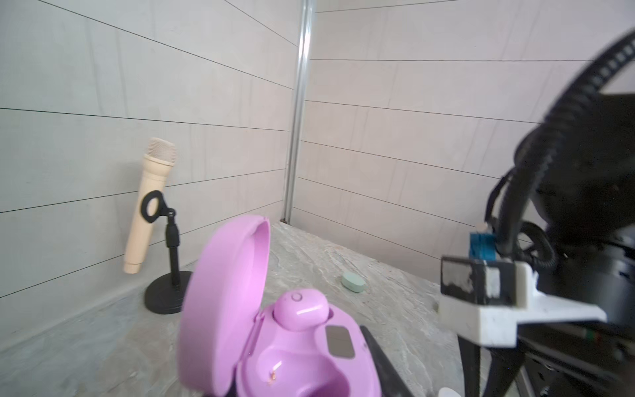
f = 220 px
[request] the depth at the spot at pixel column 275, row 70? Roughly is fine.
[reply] 68 centimetres
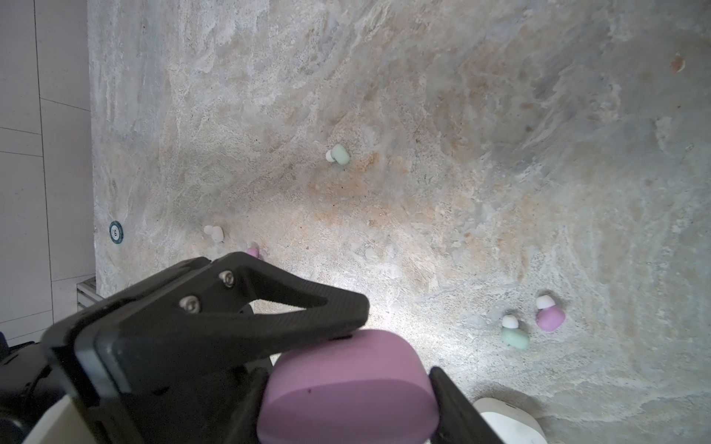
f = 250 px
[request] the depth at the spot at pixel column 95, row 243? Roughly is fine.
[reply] 51 centimetres
